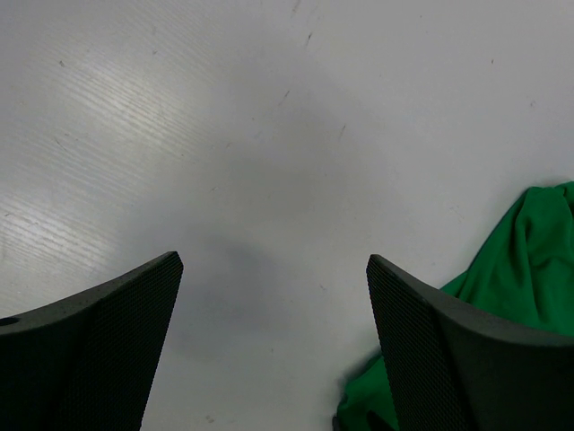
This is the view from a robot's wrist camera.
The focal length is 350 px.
Tell me the distance between the camera and the t-shirt at [528, 260]. I need it in centimetres. Answer in JSON.
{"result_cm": 41.0}
Tell me the distance from the viewpoint to pixel [352, 57]. I need it in centimetres. Answer in JSON.
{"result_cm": 32.6}
Distance from camera: which is greater, pixel [457, 215] or pixel [226, 21]? Answer in JSON.
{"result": "pixel [457, 215]"}
